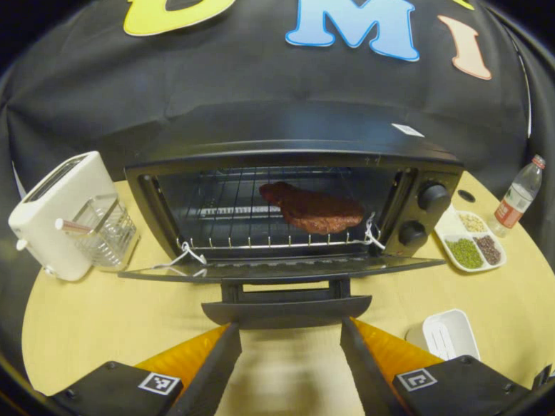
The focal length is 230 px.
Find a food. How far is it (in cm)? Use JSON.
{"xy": [317, 212], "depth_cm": 24.7}
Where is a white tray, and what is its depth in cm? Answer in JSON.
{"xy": [451, 230], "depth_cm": 32.0}
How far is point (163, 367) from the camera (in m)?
0.077
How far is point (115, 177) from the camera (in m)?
0.525
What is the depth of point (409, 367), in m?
0.072
